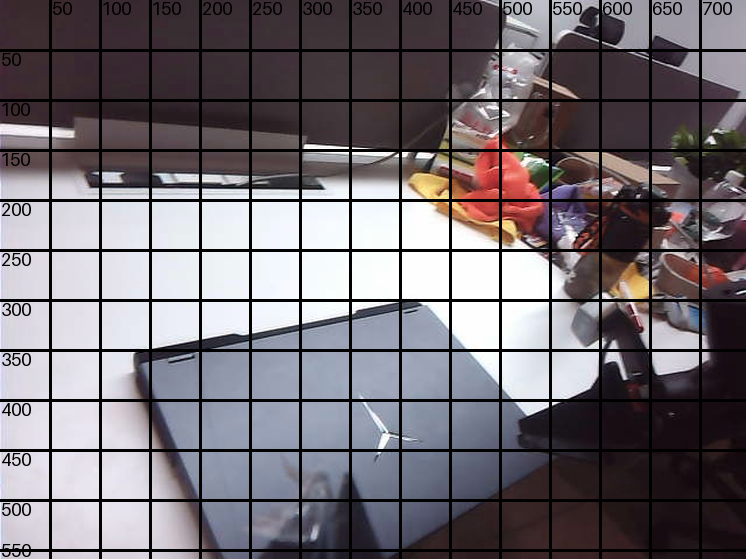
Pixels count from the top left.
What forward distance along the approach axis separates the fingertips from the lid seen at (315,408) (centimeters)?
about 31.7cm
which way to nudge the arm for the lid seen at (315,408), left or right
left
